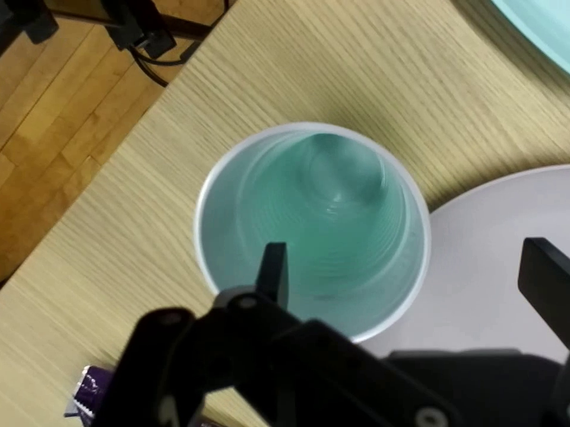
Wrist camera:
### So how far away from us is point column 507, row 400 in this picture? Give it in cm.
8.0

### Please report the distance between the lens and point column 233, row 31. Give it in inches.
10.5

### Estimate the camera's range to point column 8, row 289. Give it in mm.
369

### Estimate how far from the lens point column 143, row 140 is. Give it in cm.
30.3

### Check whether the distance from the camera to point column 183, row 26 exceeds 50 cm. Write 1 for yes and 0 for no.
0

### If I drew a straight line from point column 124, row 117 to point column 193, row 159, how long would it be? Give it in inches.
36.6

